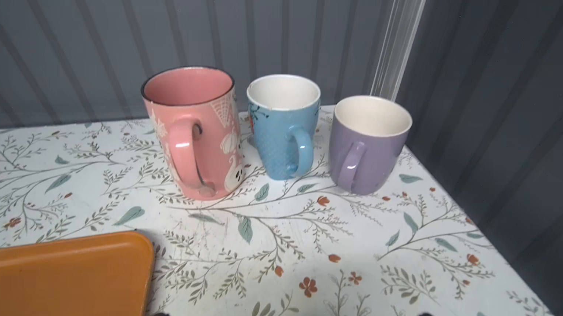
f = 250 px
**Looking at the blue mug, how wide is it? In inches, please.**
2.7

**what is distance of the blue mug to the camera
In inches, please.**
12.4

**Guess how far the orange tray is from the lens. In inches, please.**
8.1

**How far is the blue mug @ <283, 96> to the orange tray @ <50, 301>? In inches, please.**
11.6

